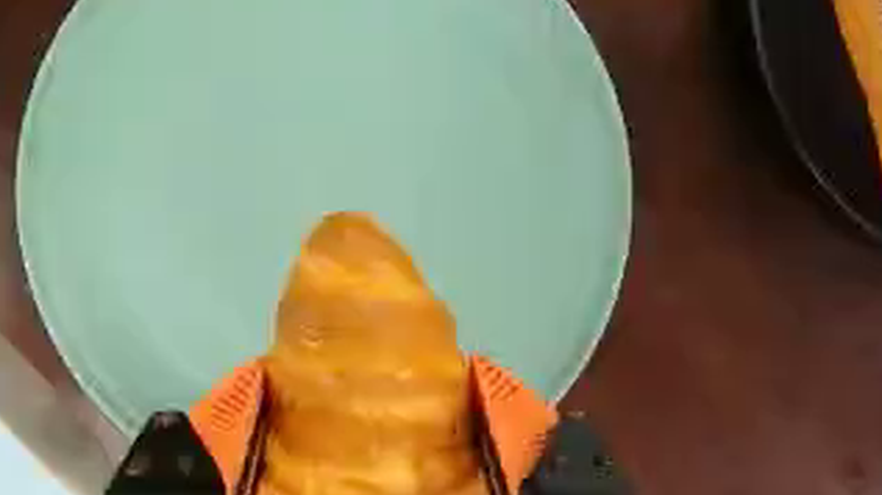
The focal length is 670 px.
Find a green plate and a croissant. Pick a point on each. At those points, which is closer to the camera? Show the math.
Green plate: pixel (304, 48), depth ≈ 27.5 cm
Croissant: pixel (374, 493), depth ≈ 16.7 cm
Depths: 16.7 < 27.5
Answer: croissant
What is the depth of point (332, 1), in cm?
26.9
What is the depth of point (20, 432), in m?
0.649
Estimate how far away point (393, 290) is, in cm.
17.1
